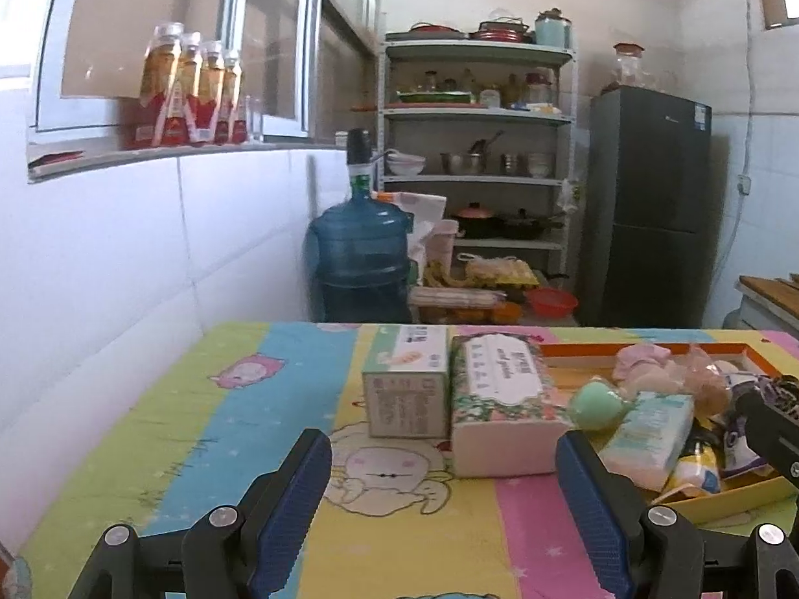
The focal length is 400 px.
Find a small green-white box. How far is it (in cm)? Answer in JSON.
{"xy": [405, 365], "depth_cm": 30.3}
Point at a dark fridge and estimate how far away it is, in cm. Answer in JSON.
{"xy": [647, 215], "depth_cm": 177.1}
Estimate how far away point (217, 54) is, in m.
0.447
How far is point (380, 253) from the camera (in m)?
1.045
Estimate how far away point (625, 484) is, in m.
0.087
